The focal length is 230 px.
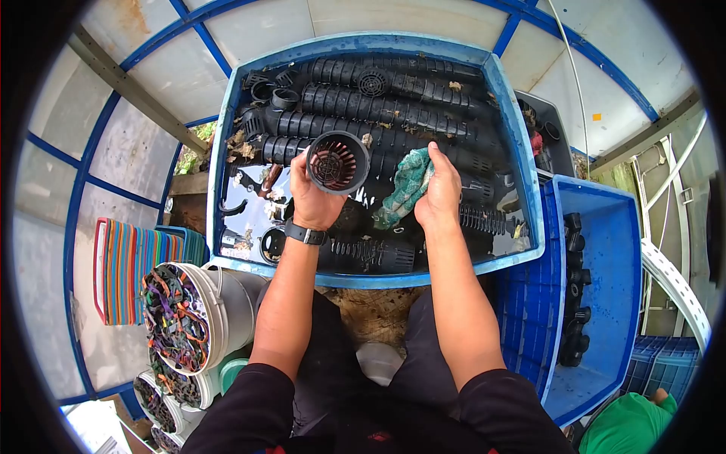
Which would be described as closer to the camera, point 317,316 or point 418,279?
point 317,316

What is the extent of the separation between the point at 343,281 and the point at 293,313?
0.461 feet

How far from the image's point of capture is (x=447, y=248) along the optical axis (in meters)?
0.317

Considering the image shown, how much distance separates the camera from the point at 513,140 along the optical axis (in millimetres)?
486

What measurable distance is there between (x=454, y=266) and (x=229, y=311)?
0.554 m

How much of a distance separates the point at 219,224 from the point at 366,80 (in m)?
0.476

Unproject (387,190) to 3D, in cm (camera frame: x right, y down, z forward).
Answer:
(3.7, -8.4, 48.2)

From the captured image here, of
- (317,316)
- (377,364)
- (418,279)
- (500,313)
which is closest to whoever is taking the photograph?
(317,316)

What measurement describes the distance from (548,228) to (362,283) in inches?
19.68

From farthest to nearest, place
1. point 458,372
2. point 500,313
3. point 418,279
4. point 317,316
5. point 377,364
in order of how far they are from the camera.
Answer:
point 500,313 > point 377,364 > point 418,279 > point 317,316 > point 458,372

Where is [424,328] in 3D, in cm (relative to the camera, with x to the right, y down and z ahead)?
(10.2, 18.5, 39.8)

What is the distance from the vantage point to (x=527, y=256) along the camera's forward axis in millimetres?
433

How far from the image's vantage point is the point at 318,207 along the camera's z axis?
1.071 feet

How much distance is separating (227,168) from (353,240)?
0.373m

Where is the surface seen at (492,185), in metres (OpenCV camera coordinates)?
(0.290, -0.105, 0.485)

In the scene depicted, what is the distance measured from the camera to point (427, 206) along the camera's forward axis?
1.101 feet

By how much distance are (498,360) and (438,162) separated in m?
0.317

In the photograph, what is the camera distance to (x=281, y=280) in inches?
12.69

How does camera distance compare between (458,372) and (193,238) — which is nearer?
(458,372)

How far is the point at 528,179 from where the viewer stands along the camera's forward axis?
45.4 cm

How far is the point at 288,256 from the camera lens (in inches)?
12.97

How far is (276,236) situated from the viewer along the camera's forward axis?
463mm

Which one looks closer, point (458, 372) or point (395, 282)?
point (458, 372)
